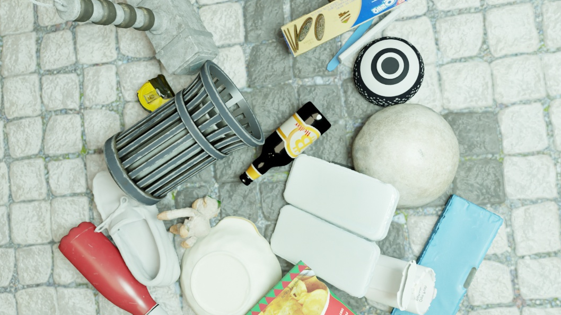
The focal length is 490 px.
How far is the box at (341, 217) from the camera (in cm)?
79.9
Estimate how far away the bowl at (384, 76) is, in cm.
81.5
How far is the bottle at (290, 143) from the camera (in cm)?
84.4
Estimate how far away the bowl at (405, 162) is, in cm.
78.2
